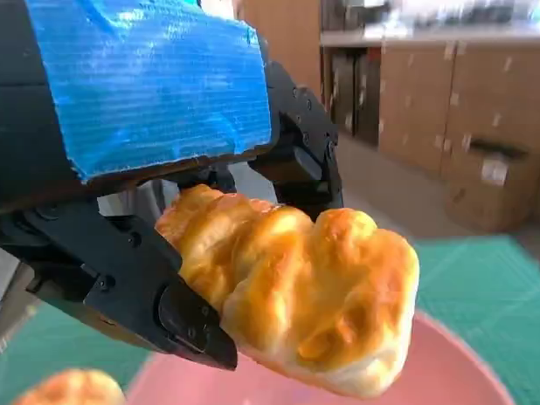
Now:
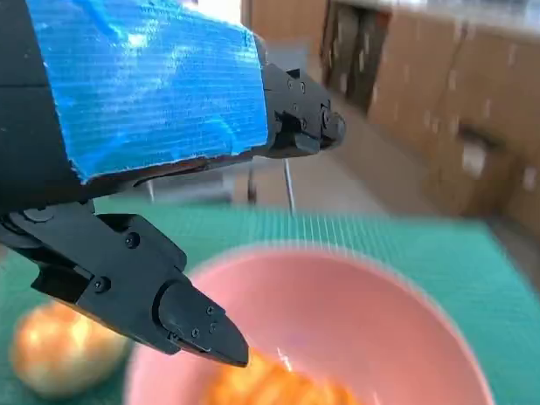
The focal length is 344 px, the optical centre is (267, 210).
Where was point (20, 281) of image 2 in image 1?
[20, 360]
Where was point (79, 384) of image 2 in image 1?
out of view
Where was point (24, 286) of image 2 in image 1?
[24, 366]
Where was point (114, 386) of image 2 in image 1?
out of view
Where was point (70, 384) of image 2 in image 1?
out of view
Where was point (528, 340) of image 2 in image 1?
out of view
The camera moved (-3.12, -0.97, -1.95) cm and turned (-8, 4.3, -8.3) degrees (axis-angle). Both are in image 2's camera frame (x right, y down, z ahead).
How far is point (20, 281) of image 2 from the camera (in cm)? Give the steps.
Same point in image 1: (20, 360)
Lens distortion: small
Without the rotation = (20, 360) rotated by (8, -4.3, 8.3) degrees = (-26, 274)
Shift in x = -26 - 20 = -46 px
Pixels from centre = -26 - 267 = -293 px
Depth = (focal length × move right - pixels from centre × move ahead) / shift = (344 × (-3.12) - (-293) × (-1.95)) / (-46) = (-1073.28 - 571.35) / (-46) = -1644.63 / (-46) = 35.8 cm
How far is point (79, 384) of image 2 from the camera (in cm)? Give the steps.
Same point in image 1: out of view, so can't triangulate
Depth ≈ 25.2 cm
